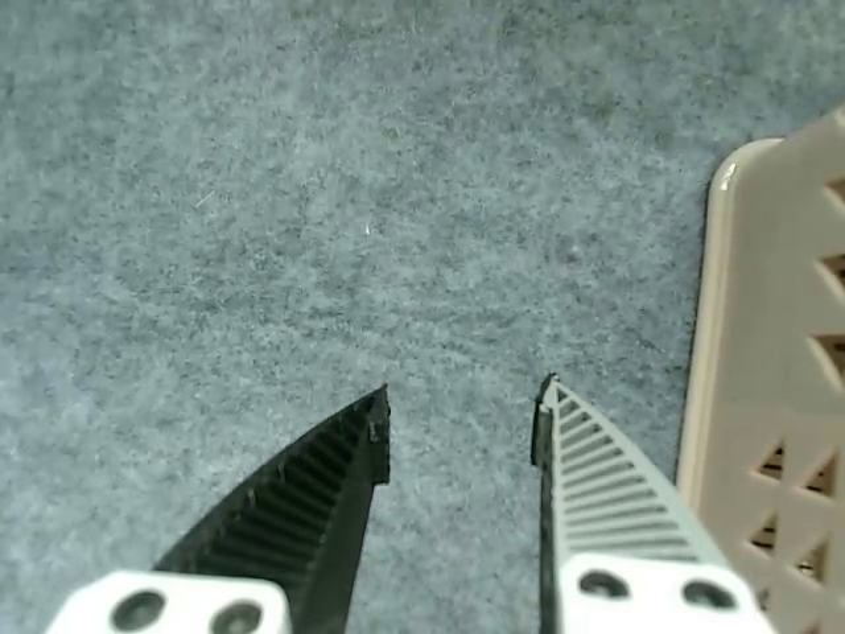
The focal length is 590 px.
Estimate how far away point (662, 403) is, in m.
0.157
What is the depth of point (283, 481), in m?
0.096
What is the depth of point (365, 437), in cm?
11.5
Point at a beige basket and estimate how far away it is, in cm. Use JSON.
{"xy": [761, 469], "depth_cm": 12.6}
